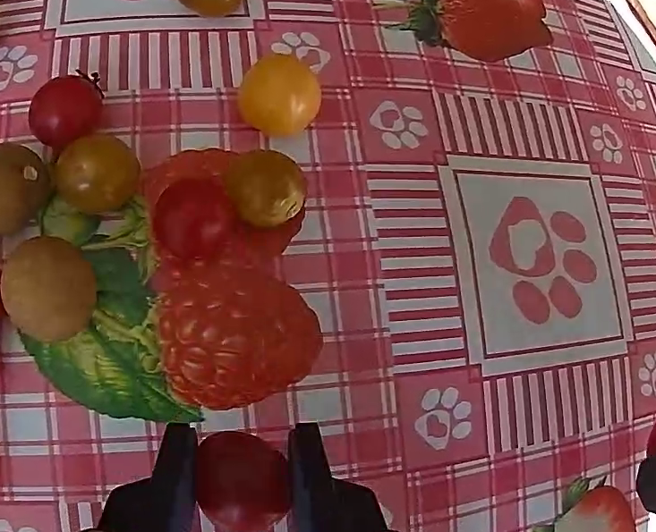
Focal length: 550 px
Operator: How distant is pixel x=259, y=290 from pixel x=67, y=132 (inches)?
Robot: Somewhere around 2.7 inches.
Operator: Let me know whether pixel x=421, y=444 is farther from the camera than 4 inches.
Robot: yes
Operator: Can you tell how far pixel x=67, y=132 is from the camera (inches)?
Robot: Depth: 5.3 inches.
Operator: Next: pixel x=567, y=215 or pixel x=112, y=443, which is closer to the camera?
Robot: pixel x=112, y=443
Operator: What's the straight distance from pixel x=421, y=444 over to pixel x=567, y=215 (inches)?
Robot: About 3.9 inches apart.
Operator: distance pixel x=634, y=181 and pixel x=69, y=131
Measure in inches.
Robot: 8.3 inches or so.
